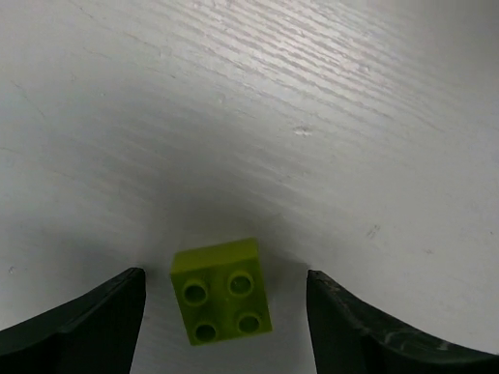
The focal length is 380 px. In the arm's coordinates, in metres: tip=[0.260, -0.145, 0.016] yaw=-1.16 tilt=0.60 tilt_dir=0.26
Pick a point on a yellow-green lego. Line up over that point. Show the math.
Yellow-green lego: at (218, 282)
Where the gripper would land: (223, 278)
Gap right in the image ≈ -0.002 m
Gap up in the image ≈ 0.005 m
Image right, in the arm's axes = (cos(yaw), sin(yaw)) = (cos(-1.16), sin(-1.16)) = (0.399, -0.917)
Image up, in the arm's axes = (-sin(yaw), cos(yaw)) = (0.917, 0.399)
Move = gap right × image right + gap up × image up = -0.002 × (0.399, -0.917) + 0.005 × (0.917, 0.399) = (0.004, 0.004) m
Goal = tip + move = (0.260, -0.145) + (0.004, 0.004) = (0.264, -0.141) m
Length of the move = √(0.004² + 0.004²) = 0.006 m
Already lined up (within 0.02 m)? 0.006 < 0.02, so yes
